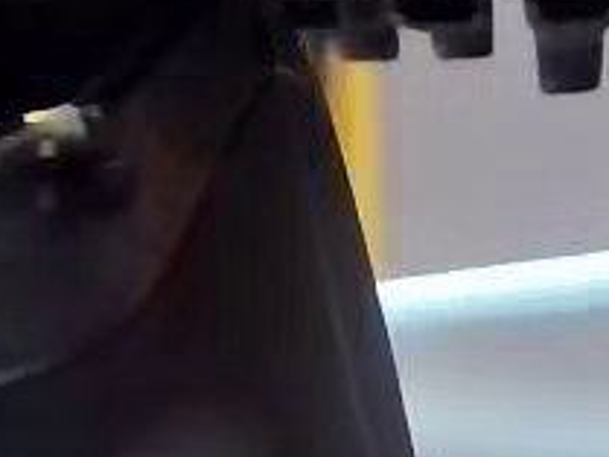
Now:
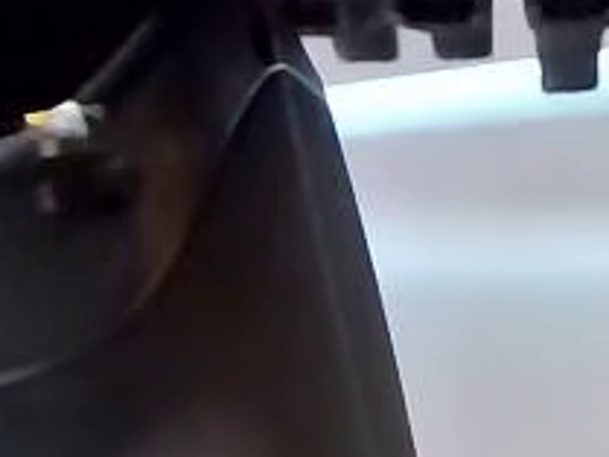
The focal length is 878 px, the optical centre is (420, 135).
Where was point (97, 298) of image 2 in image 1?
on the gripper
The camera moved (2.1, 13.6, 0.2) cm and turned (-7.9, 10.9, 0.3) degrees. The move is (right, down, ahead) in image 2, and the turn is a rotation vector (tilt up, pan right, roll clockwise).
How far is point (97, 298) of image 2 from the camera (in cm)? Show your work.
Same point in image 1: it moves with the camera, so can't triangulate
Estimated depth ~ 5.8 cm
